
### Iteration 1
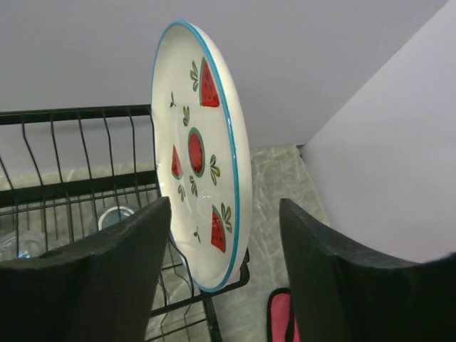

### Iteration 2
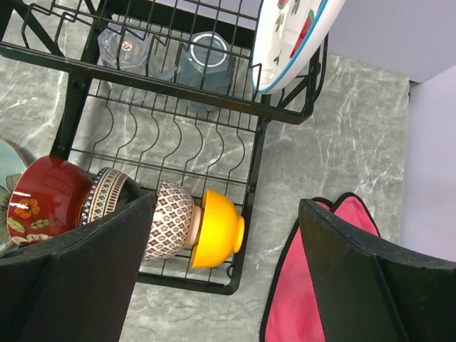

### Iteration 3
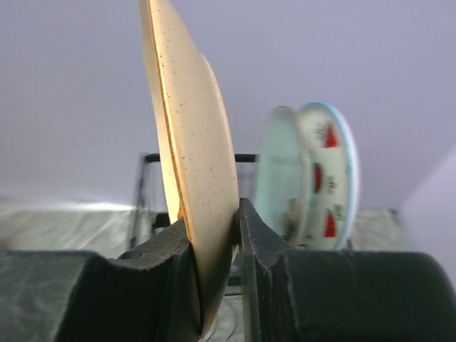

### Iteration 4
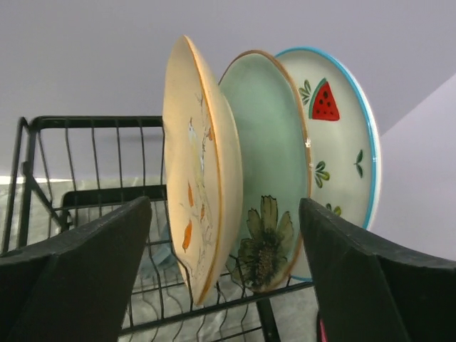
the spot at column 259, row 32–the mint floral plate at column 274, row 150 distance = 0.191 meters
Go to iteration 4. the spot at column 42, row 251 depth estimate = 0.077 meters
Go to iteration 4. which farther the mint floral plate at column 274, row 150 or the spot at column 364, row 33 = The spot at column 364, row 33
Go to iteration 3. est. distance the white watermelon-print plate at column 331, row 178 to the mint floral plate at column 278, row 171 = 0.075 meters
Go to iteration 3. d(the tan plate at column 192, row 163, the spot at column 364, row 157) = 0.571 meters
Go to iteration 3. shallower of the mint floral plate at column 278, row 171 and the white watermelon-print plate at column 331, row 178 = The white watermelon-print plate
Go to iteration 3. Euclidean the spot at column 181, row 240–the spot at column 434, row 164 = 0.694 meters
